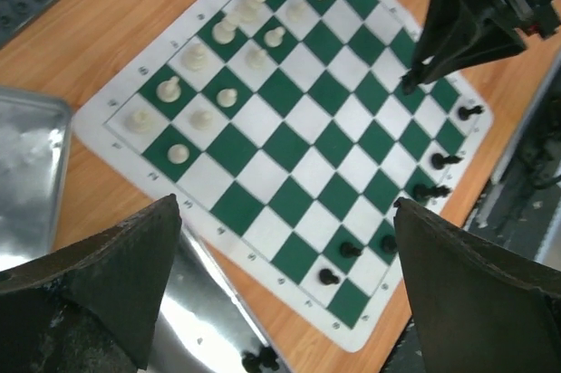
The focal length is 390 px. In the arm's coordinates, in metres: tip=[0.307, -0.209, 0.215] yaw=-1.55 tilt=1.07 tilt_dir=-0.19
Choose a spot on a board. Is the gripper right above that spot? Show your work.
Board: at (308, 156)
Spot straight below the gripper: (202, 210)
Gap right in the image: about 0.100 m
Gap up in the image: about 0.054 m
Image right, in the arm's axes = (cos(yaw), sin(yaw)) = (cos(-1.55), sin(-1.55)) = (0.021, -1.000)
Image up, in the arm's axes = (-sin(yaw), cos(yaw)) = (1.000, 0.021)
Move = gap right * image right + gap up * image up = 0.100 * (0.021, -1.000) + 0.054 * (1.000, 0.021) = (0.056, -0.099) m
New position = tip + move = (0.307, -0.209) + (0.056, -0.099) = (0.363, -0.308) m
Length of the move = sqrt(0.056^2 + (-0.099)^2) = 0.114 m
Lined up (within 0.02 m)? 0.114 >= 0.02, so no
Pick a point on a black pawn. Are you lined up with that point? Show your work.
Black pawn: at (466, 112)
Spot straight below the gripper: (202, 210)
Gap right in the image: about 0.303 m
Gap up in the image: about 0.120 m
Image right, in the arm's axes = (cos(yaw), sin(yaw)) = (cos(-1.55), sin(-1.55)) = (0.021, -1.000)
Image up, in the arm's axes = (-sin(yaw), cos(yaw)) = (1.000, 0.021)
Move = gap right * image right + gap up * image up = 0.303 * (0.021, -1.000) + 0.120 * (1.000, 0.021) = (0.126, -0.300) m
New position = tip + move = (0.307, -0.209) + (0.126, -0.300) = (0.433, -0.509) m
Length of the move = sqrt(0.126^2 + (-0.300)^2) = 0.325 m
Lined up (within 0.02 m)? 0.325 >= 0.02, so no
